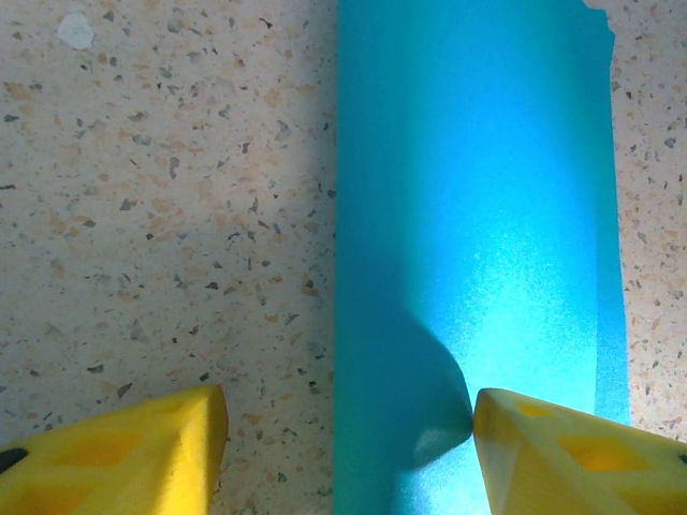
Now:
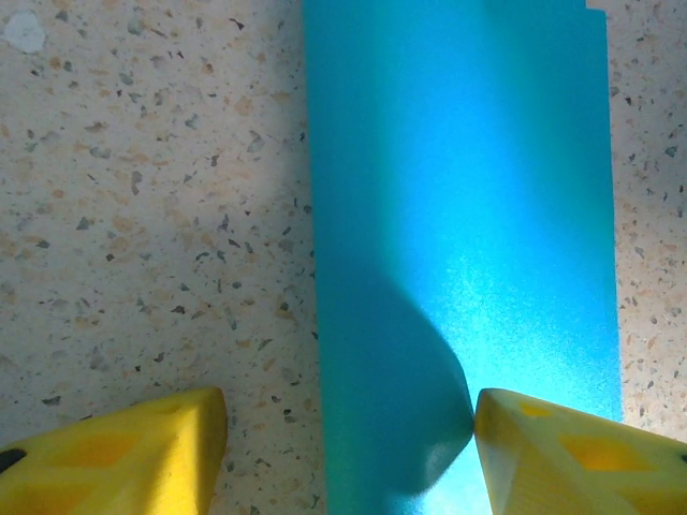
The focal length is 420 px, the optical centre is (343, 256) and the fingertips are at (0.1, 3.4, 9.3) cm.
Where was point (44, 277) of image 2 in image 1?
[90, 254]
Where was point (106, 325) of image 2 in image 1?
[146, 299]
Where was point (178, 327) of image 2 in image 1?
[212, 302]
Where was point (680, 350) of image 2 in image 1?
[682, 331]
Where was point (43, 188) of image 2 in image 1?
[90, 172]
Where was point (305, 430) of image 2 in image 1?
[329, 402]
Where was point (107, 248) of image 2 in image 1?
[147, 227]
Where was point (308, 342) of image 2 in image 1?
[332, 318]
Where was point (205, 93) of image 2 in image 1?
[237, 86]
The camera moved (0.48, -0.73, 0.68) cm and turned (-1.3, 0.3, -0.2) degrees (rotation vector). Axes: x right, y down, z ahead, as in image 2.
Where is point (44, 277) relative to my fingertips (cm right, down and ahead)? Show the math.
Same point in image 1: (90, 254)
Lens distortion: small
With the camera's turn undone = (90, 254) rotated by (1.3, -0.3, 0.2) degrees = (87, 244)
Shift in x = 87 - 44 = 43 px
Pixels from centre = 87 - 343 = -256 px
Depth = (focal length * move right - pixels from centre * move ahead) / shift = (420 * 0.48 - (-256) * 0.68) / 43 = (201.6 - (-174.08)) / 43 = 375.68 / 43 = 8.7 cm
Right of the camera = (x - centre x) * depth / focal length = (44 - 343) * 8.7 / 420 = -6.2 cm
Down from the camera = (y - centre y) * depth / focal length = (277 - 256) * 8.7 / 420 = 0.4 cm
Offset = (right, down, depth) - fingertips = (-6.2, 0.4, 8.7) - (0.1, 3.4, 9.3) = (-6.3, -3.0, -0.6) cm
If I closed now, would that point be between the fingertips? no
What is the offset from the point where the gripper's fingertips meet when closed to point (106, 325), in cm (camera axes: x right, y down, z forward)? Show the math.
Same point in image 1: (146, 299)
Lens distortion: small
With the camera's turn undone = (146, 299) rotated by (1.3, -0.3, 0.2) degrees = (144, 289)
Shift in x = 144 - 106 = 38 px
Pixels from centre = 144 - 343 = -199 px
Depth = (focal length * move right - pixels from centre * move ahead) / shift = (420 * 0.48 - (-199) * 0.68) / 38 = (201.6 - (-135.32)) / 38 = 336.92 / 38 = 8.9 cm
Right of the camera = (x - centre x) * depth / focal length = (106 - 343) * 8.9 / 420 = -5.0 cm
Down from the camera = (y - centre y) * depth / focal length = (325 - 256) * 8.9 / 420 = 1.5 cm
Offset = (right, down, depth) - fingertips = (-5.0, 1.5, 8.9) - (0.1, 3.4, 9.3) = (-5.1, -1.9, -0.4) cm
If I closed now, would that point be between the fingertips? no
